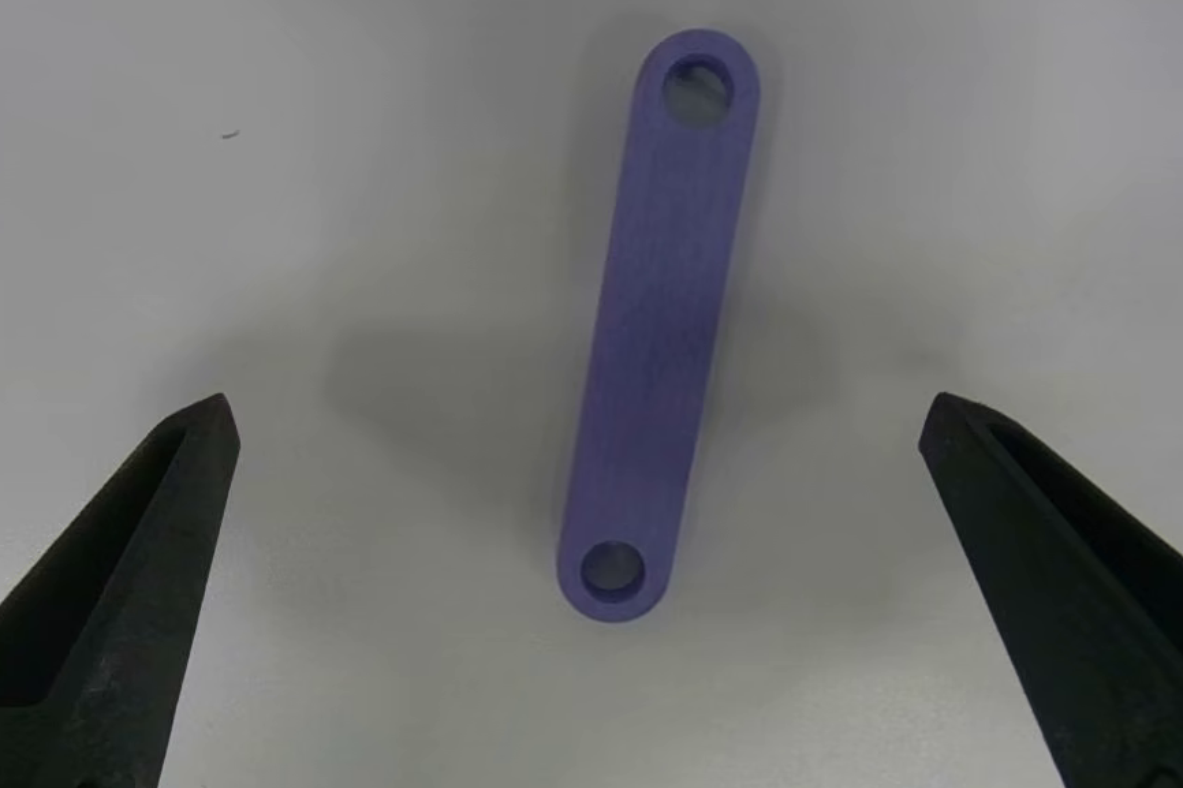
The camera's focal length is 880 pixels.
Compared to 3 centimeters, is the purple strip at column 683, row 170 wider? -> no
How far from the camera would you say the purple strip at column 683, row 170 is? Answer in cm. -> 13 centimeters
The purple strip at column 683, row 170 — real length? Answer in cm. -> 9 centimeters
